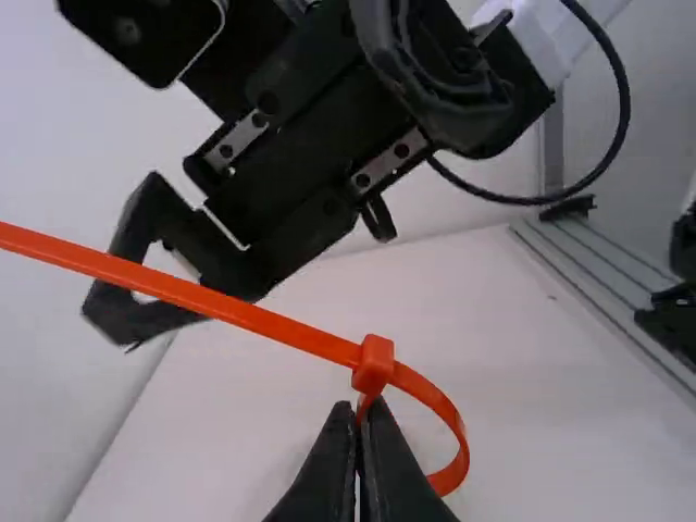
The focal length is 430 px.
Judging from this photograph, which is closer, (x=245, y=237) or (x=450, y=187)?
(x=245, y=237)

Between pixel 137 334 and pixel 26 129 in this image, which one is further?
pixel 26 129

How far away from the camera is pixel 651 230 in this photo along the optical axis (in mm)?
883

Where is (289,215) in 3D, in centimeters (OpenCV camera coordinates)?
(-2.9, -2.1, 17.9)

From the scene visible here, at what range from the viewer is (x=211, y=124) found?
2.743ft

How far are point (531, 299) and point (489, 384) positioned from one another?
20.4cm

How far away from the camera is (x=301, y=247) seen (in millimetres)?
178

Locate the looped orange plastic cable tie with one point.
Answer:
(374, 364)

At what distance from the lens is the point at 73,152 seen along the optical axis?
0.632m

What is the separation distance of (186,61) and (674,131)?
3.163 feet

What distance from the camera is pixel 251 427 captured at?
52.4 centimetres

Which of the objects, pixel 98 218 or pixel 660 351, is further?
pixel 98 218

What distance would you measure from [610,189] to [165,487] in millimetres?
912

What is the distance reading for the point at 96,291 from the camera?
117 millimetres

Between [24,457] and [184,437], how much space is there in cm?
15.9

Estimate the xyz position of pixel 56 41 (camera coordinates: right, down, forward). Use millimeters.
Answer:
(-464, -344, 648)

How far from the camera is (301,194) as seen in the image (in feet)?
0.581

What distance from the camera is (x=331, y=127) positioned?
16.6cm
